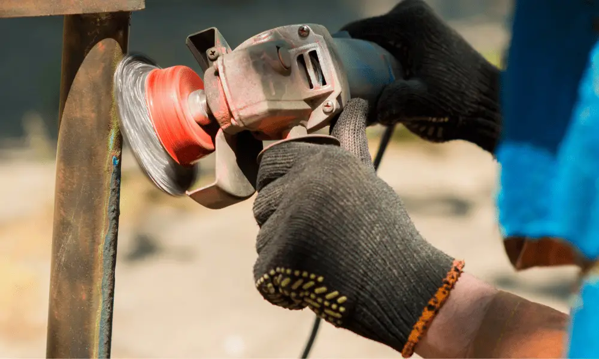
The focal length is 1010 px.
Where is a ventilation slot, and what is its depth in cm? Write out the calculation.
Location: (311, 70)
Opposite edges: (302, 54), (317, 87)
Apparent span = sqrt((317 - 302)^2 + (87 - 54)^2) = 36 px
Actual span: about 2.4 cm
Depth = focal length * actual span / apparent span = 1010 * 2.4 / 36 = 67.3 cm
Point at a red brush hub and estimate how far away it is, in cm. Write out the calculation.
Location: (178, 113)
Opposite edges: (163, 69), (193, 163)
Apparent span = sqrt((193 - 163)^2 + (163 - 69)^2) = 99 px
Actual span: about 6.4 cm
Depth = focal length * actual span / apparent span = 1010 * 6.4 / 99 = 65.3 cm
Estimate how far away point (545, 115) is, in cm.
51.8
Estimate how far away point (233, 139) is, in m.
0.66
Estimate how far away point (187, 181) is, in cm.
68.4
